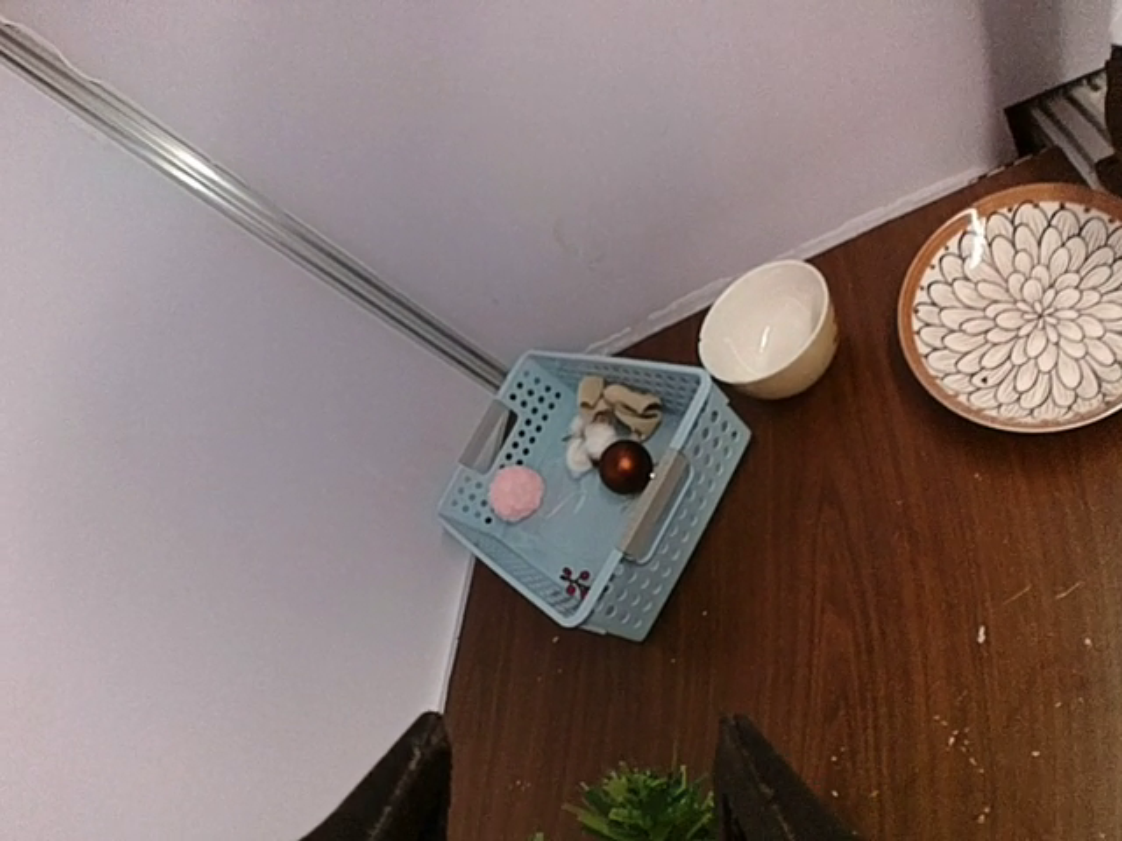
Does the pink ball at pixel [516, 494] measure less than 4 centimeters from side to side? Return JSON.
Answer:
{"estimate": false}
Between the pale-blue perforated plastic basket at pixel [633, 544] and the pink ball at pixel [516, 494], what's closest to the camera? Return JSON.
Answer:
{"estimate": "pale-blue perforated plastic basket"}
